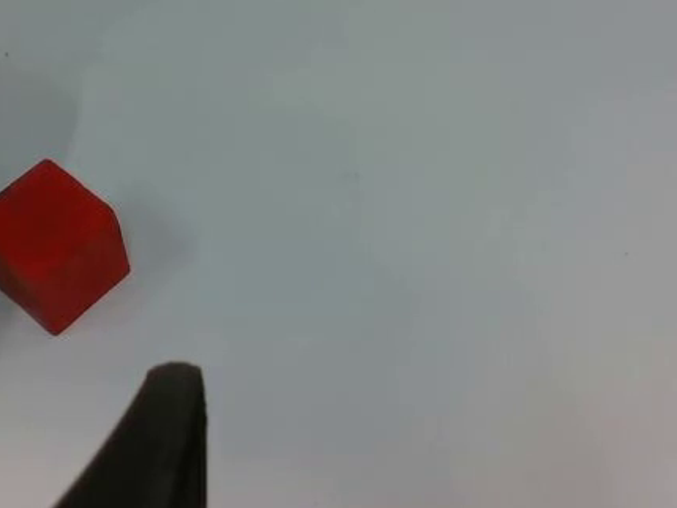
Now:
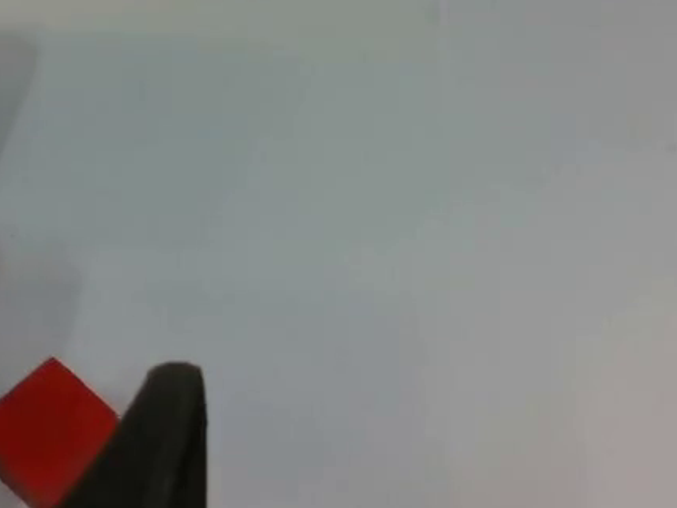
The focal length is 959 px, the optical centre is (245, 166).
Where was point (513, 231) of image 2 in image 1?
[529, 49]
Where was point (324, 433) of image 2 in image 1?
[329, 241]
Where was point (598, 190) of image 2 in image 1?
[620, 9]
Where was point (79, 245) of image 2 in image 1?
[75, 65]
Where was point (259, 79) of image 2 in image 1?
out of view
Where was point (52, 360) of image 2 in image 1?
[47, 162]
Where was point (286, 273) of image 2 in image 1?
[291, 92]
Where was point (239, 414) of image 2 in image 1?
[241, 224]
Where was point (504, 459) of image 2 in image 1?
[514, 265]
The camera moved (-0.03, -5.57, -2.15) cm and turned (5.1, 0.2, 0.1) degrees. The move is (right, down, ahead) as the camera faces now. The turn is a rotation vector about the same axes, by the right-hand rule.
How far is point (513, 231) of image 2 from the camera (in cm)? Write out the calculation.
In image 1: (529, 49)
Lens distortion: small
Without the rotation = (529, 49) rotated by (-5.1, -0.2, -0.1) degrees = (523, 135)
Parallax in y = 135 - 231 = -96 px
Pixels from centre = 135 - 166 = -31 px
Depth = (focal length · move down - pixels from centre · move ahead) / parallax = (959 · (-5.57) - (-31) · (-2.15)) / (-96) = (-5341.63 - 66.65) / (-96) = -5408.28 / (-96) = 56.3 cm
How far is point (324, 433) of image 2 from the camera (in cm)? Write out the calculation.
In image 1: (329, 241)
Lens distortion: small
Without the rotation = (329, 241) rotated by (-5.1, -0.2, -0.1) degrees = (327, 328)
Parallax in y = 328 - 433 = -105 px
Pixels from centre = 328 - 166 = 162 px
Depth = (focal length · move down - pixels from centre · move ahead) / parallax = (959 · (-5.57) - 162 · (-2.15)) / (-105) = (-5341.63 - (-348.3)) / (-105) = -4993.33 / (-105) = 47.6 cm
